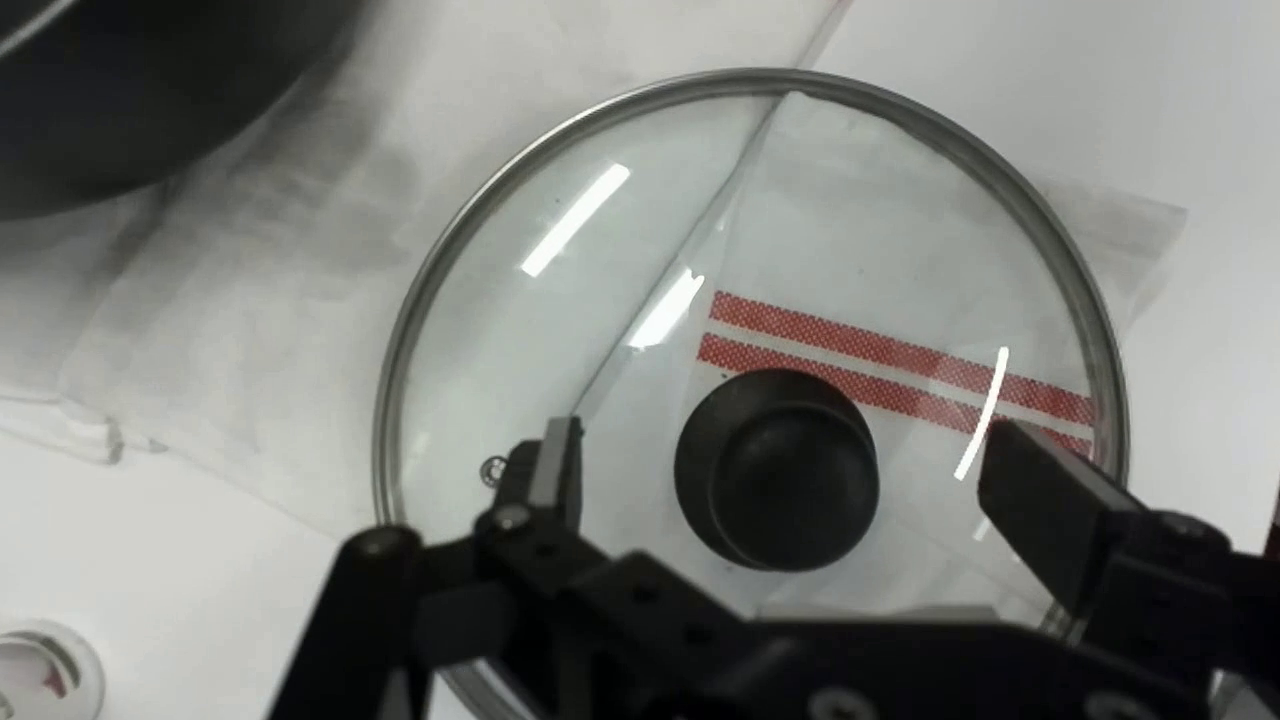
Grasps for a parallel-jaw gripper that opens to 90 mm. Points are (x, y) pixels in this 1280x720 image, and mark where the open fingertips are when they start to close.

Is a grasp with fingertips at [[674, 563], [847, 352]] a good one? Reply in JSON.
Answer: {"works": true}

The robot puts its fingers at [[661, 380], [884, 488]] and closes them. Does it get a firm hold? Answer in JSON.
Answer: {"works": true}

